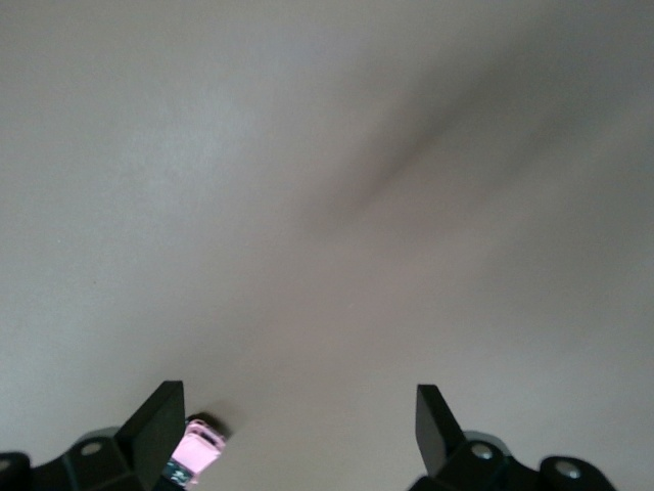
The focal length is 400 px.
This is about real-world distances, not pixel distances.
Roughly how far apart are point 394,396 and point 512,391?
13.0 cm

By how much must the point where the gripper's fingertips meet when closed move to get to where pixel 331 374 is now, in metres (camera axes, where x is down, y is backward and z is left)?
(0.077, -0.260, -0.013)

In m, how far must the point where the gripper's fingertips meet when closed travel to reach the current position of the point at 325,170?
0.216

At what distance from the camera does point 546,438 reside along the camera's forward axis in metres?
0.462

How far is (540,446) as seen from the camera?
0.466 meters

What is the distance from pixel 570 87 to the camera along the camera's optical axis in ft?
1.035

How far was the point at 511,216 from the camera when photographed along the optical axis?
1.171ft

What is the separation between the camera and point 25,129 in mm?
324

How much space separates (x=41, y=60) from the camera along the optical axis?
0.305 m

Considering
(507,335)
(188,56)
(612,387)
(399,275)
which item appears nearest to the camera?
(188,56)

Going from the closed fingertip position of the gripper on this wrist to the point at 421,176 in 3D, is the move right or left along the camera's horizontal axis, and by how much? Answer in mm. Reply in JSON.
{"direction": "right", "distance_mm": 90}

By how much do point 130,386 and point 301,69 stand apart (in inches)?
14.51

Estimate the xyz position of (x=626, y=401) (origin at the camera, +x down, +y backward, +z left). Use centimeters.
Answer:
(17.4, -44.1, -33.5)

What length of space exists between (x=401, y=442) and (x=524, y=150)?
347mm

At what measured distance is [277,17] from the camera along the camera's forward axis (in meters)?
0.295

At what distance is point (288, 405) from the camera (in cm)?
43.9

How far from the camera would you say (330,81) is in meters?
0.312

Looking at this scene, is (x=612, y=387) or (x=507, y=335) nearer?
(x=507, y=335)

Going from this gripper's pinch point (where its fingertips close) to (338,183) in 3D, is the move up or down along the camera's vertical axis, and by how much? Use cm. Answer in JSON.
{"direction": "up", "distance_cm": 11.5}

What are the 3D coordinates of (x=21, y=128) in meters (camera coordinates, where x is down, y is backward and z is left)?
(-0.098, -0.324, 0.255)

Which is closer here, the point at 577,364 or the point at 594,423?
the point at 577,364

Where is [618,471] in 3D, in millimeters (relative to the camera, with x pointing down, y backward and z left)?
(276, -484, -356)

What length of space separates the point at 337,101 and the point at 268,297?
0.629 ft

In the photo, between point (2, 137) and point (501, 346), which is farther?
point (501, 346)

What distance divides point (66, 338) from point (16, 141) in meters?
0.196

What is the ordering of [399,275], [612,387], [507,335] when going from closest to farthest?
[399,275]
[507,335]
[612,387]

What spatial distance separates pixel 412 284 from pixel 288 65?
0.223 m
